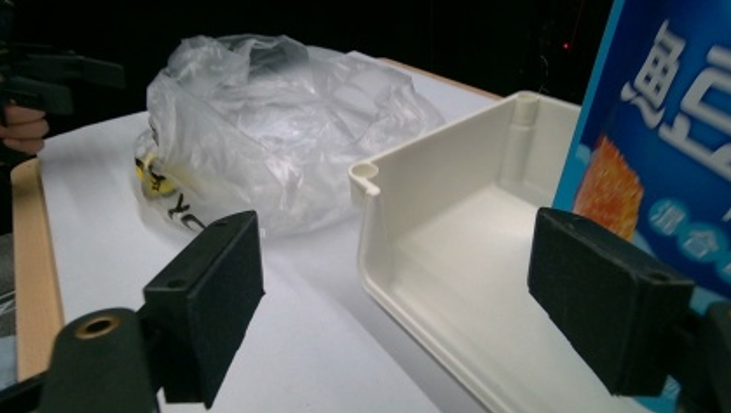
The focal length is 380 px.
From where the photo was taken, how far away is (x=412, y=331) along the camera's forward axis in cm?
21.7

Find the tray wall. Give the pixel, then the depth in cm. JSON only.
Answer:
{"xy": [430, 169], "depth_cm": 28.7}

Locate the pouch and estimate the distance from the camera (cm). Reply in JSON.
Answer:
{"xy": [667, 128], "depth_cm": 16.3}

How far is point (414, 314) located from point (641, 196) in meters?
0.14

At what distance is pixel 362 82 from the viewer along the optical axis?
1.308ft

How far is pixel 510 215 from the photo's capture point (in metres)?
0.32

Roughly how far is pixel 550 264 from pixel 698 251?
112mm

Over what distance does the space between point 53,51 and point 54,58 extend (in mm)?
22

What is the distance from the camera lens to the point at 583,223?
0.284ft

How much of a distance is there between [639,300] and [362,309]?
20.2cm

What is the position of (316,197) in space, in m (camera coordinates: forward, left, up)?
(0.293, 0.038, 0.007)

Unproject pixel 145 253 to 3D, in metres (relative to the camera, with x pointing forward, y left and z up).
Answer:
(0.305, 0.178, -0.038)

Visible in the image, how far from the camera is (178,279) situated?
67 mm

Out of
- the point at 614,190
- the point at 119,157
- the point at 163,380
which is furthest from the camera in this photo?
the point at 119,157

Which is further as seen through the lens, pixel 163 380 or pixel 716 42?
pixel 716 42

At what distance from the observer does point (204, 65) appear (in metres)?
0.41

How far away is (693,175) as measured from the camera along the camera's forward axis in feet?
0.50

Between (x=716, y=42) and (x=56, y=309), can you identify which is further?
(x=56, y=309)

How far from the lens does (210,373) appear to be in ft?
0.23
